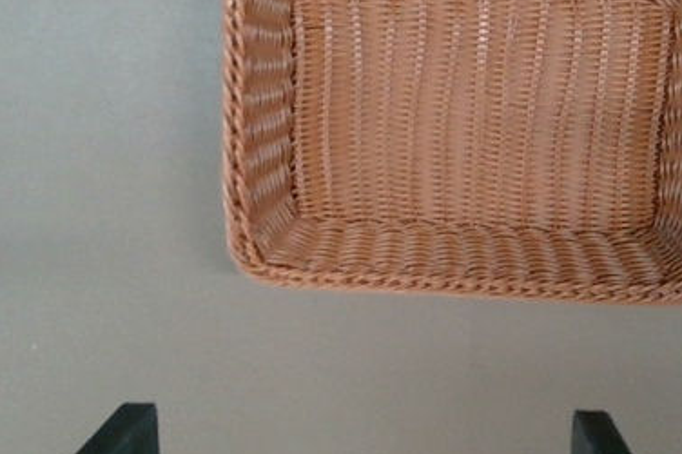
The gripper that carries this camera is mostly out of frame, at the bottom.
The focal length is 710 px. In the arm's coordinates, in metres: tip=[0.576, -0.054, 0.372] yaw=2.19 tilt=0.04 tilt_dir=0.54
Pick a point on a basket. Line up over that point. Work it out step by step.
Basket: pixel (474, 106)
Spot straight below the gripper: (398, 203)
Offset right in the picture ≈ 0.057 m
Offset up in the picture ≈ 0.072 m
Picture right, in the arm's axes = (cos(yaw), sin(yaw)) = (cos(2.19), sin(2.19)) = (-0.580, 0.814)
Picture up, in the arm's axes = (-sin(yaw), cos(yaw)) = (-0.814, -0.580)
Move = offset right * picture right + offset up * picture up = 0.057 * (-0.580, 0.814) + 0.072 * (-0.814, -0.580) = (-0.092, 0.005) m
Target = tip + move = (0.576, -0.054) + (-0.092, 0.005) = (0.484, -0.049) m
Distance to move = sqrt((-0.092)^2 + 0.005^2) = 0.092 m
Lined up before moving (within 0.02 m)? 0.092 >= 0.02, so no
